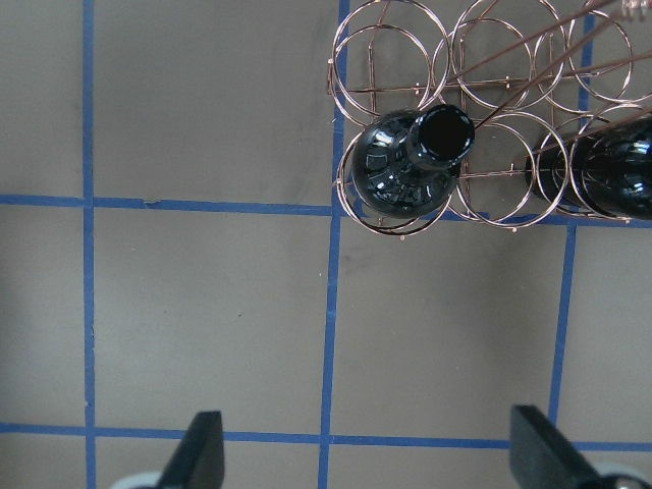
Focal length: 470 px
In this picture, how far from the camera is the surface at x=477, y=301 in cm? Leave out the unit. 47.6
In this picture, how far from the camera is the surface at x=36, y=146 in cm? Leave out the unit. 45.4
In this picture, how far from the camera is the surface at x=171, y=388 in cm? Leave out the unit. 48.3
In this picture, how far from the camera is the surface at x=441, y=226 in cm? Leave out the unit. 46.8
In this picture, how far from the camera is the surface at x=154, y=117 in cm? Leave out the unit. 45.3
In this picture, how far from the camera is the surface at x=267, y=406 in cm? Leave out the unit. 48.6
